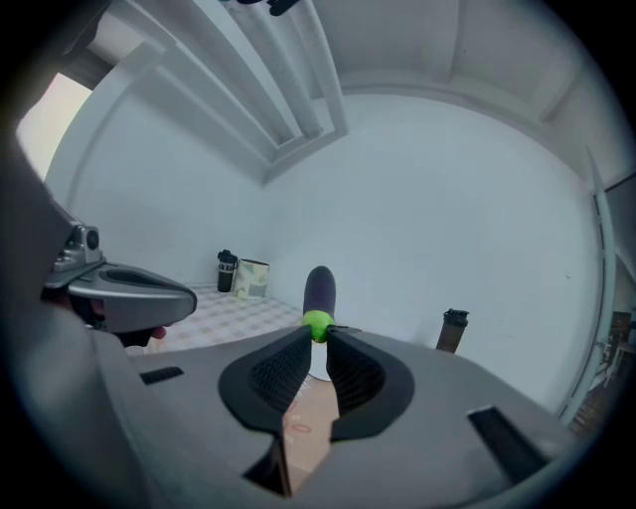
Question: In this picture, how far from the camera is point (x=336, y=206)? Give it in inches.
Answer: 29 inches

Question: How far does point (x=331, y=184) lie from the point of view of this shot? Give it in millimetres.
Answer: 769 millimetres

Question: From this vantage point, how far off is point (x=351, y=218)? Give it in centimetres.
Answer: 71 centimetres

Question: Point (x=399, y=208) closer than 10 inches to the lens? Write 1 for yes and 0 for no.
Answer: 0

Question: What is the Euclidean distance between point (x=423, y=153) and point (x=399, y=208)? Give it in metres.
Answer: 0.35 metres

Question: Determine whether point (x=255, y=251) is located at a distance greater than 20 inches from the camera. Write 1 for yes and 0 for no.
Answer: 1

